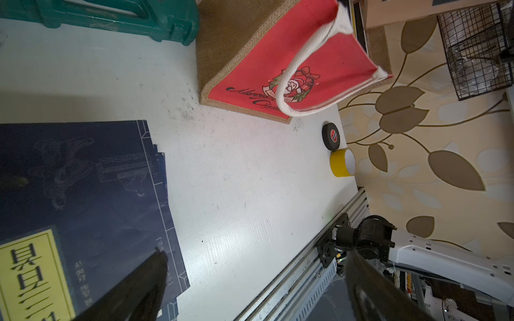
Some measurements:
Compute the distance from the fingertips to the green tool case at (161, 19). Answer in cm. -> 31.8 centimeters.
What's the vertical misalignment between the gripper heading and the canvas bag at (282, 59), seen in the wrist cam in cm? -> 9.3 centimeters up.
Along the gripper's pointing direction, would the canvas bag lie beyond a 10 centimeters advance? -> Yes.
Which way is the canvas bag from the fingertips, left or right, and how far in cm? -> 3.7 centimeters to the right.
